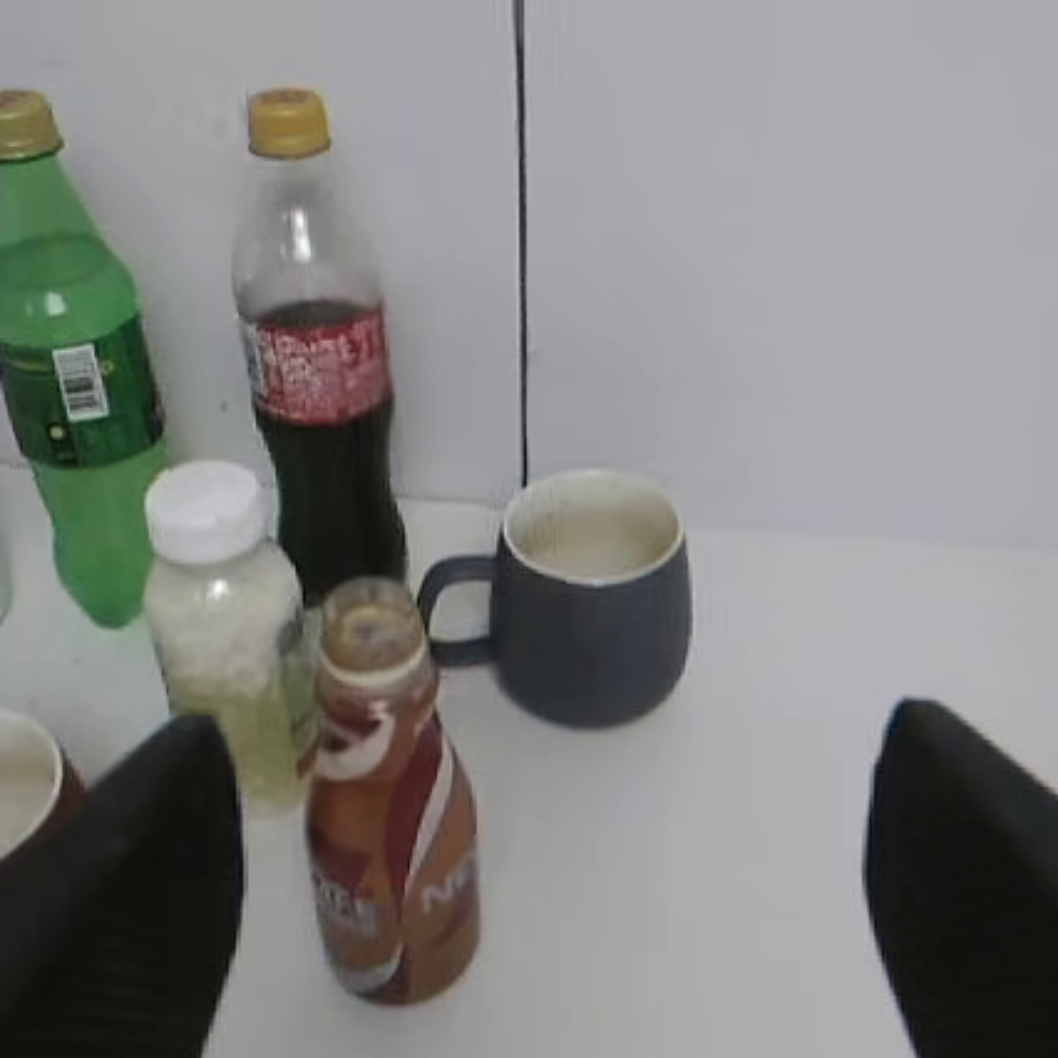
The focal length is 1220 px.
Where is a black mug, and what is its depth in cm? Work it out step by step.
Pixel: (569, 651)
Edge pixels: (543, 480), (566, 725)
Apparent size = sqrt((566 - 543)^2 + (725 - 480)^2) = 246 px
Physical size: about 10.5 cm
Distance from the camera = focal length * physical size / apparent size = 1220 * 10.5 / 246 = 52.1 cm
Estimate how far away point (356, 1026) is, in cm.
41.2
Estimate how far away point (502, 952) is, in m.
0.43
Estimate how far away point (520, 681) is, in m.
0.52
